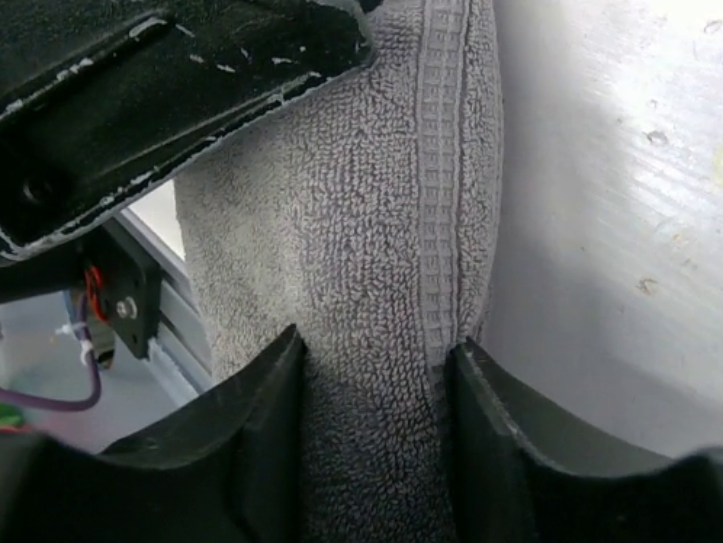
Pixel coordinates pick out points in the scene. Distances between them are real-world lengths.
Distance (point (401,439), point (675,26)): 10.9 cm
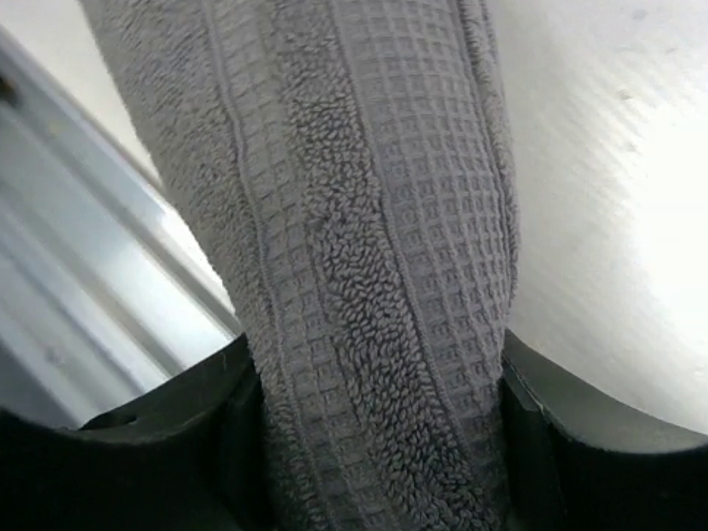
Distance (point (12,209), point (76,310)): 4.7 cm
